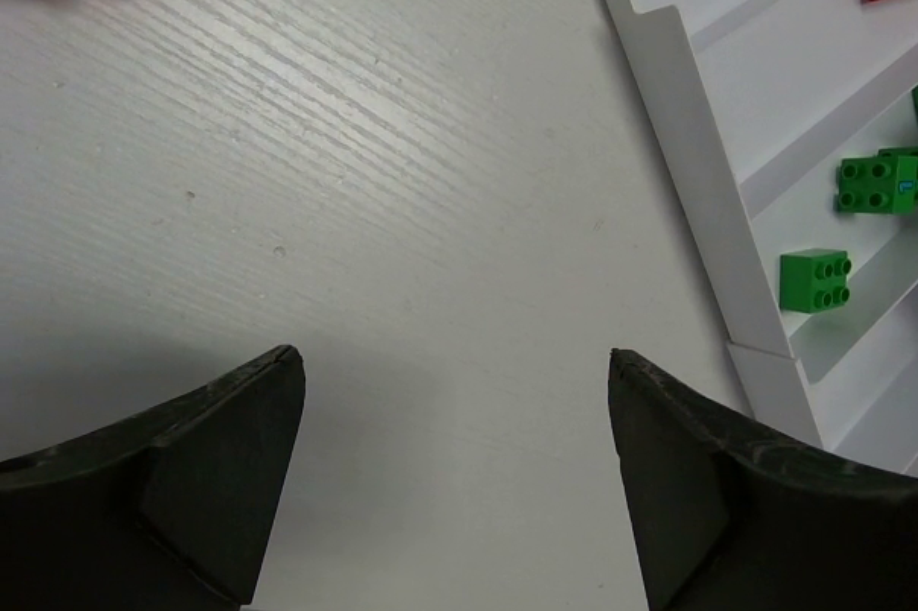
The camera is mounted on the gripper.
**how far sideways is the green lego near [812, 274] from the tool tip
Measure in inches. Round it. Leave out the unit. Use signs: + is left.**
-7

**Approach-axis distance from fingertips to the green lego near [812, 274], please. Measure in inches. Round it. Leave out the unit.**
5

